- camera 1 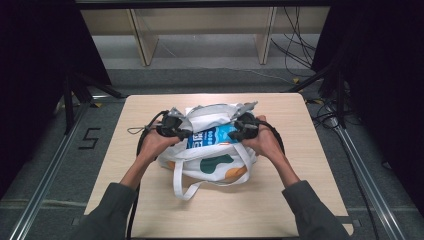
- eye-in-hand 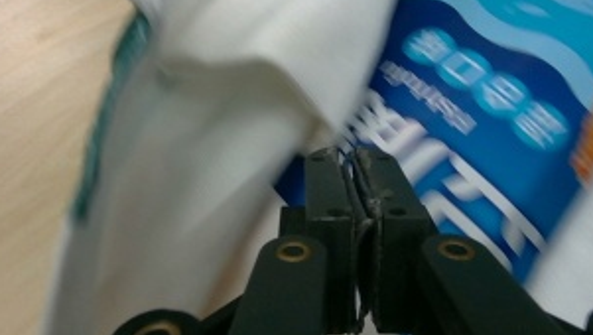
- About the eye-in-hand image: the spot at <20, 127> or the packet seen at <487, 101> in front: The packet seen at <487, 101>
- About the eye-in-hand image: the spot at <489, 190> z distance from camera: 13.5 cm
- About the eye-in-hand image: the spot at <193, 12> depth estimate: 11.2 cm
